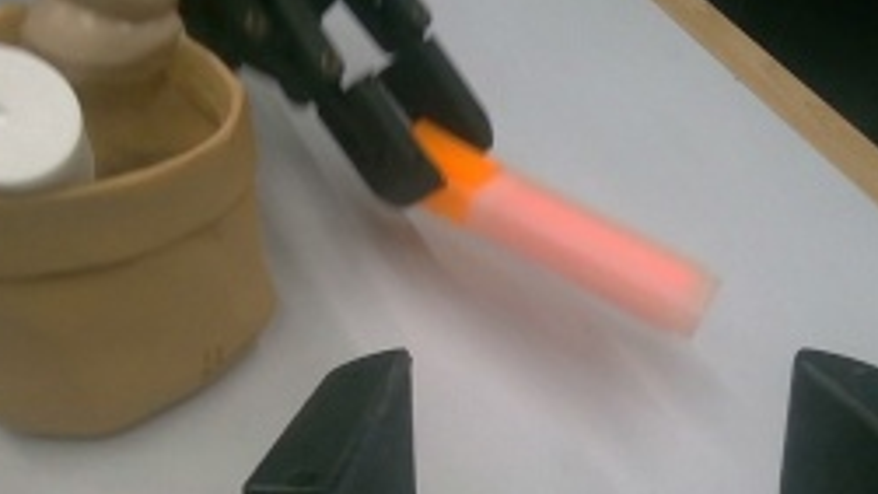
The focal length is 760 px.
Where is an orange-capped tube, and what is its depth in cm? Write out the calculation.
Location: (498, 204)
Edge pixels: (442, 172), (702, 310)
Size in the image = sqrt((702 - 442)^2 + (310 - 172)^2) = 294 px
Actual size ≈ 9.0 cm
Distance = focal length * actual size / size in the image = 760 * 9.0 / 294 = 23.3 cm
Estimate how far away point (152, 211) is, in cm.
15.0
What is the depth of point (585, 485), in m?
0.22
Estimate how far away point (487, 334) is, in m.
0.25
